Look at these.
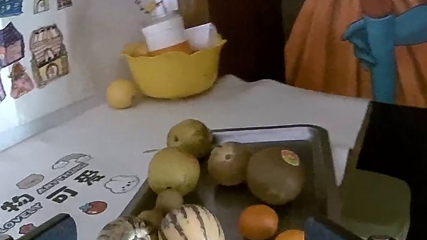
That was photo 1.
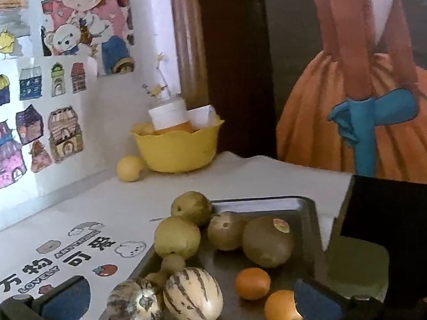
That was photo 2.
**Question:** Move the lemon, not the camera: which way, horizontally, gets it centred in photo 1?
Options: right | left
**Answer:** right

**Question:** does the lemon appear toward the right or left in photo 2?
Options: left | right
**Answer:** left

